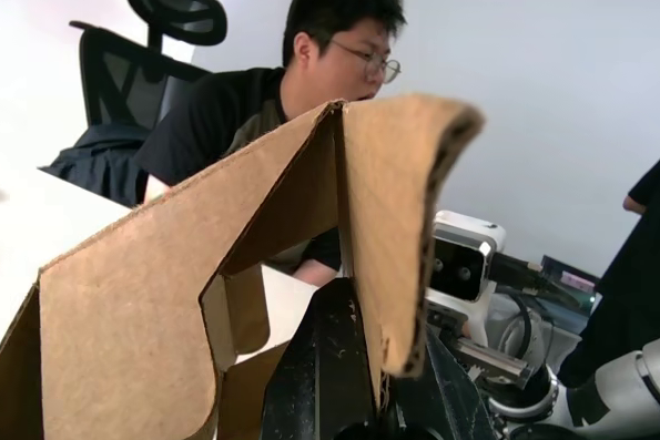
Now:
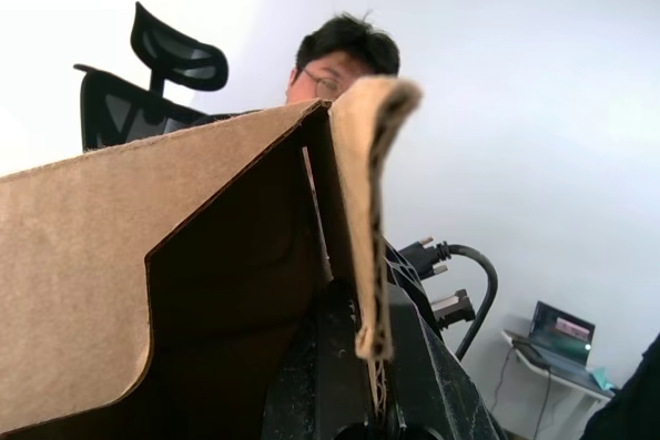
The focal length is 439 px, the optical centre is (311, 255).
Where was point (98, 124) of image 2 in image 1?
[98, 84]
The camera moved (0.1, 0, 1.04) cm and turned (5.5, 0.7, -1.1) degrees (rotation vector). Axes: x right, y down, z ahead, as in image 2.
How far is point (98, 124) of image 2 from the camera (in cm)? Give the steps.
Same point in image 1: (98, 84)
Lens distortion: small
Without the rotation = (98, 84) rotated by (-5.5, -0.7, 1.1) degrees = (101, 126)
Disparity in x = 101 - 98 = 3 px, too small to triangulate
Estimated depth: about 97.3 cm
